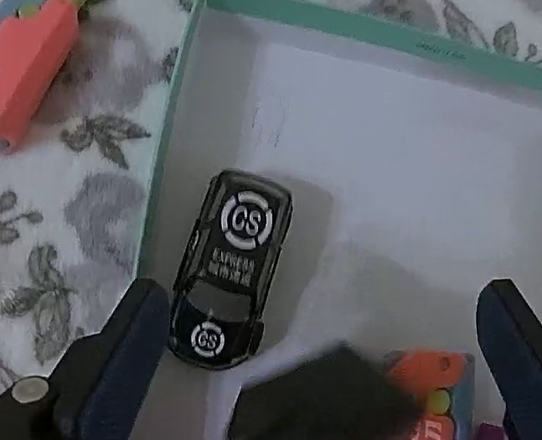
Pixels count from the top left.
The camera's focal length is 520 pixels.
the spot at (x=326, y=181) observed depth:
217 mm.
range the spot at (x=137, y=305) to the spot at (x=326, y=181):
134 mm.
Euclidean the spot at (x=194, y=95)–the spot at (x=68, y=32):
63 mm.
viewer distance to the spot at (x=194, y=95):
214 mm.
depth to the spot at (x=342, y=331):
202 mm.
